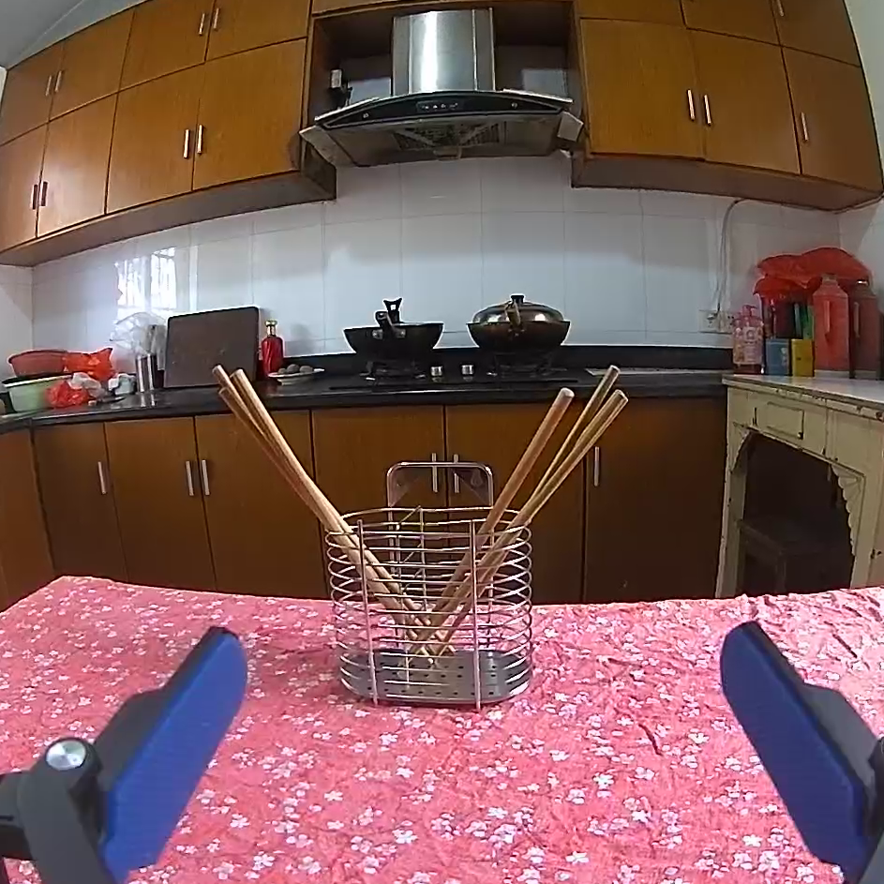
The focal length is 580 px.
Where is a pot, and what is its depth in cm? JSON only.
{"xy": [516, 324], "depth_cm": 163.4}
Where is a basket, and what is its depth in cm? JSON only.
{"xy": [401, 650], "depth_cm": 45.8}
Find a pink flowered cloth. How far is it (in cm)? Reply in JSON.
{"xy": [573, 878], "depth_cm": 22.8}
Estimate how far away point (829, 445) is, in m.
0.878
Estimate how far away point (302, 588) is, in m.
1.633
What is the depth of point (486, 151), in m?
1.790
